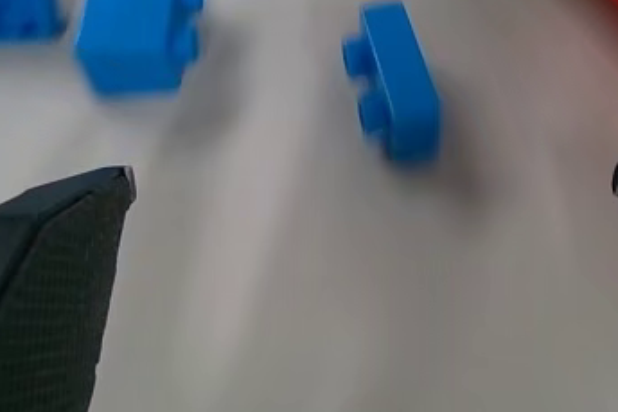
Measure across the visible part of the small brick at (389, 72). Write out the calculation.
Actual span ≈ 3.6 cm
Edges: (371, 4), (415, 166)
Apparent span = √((415 − 371)² + (166 − 4)²) = 168 px
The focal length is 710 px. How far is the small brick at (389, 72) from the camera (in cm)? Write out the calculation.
Depth = focal length × actual span ÷ apparent span = 710 × 3.6 ÷ 168 = 15.2 cm
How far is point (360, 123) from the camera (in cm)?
15.6
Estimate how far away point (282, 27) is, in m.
0.173
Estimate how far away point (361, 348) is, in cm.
12.8
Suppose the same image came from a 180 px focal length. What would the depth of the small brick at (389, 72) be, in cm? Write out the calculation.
Depth = focal length × actual span ÷ apparent span = 180 × 3.6 ÷ 168 = 3.9 cm
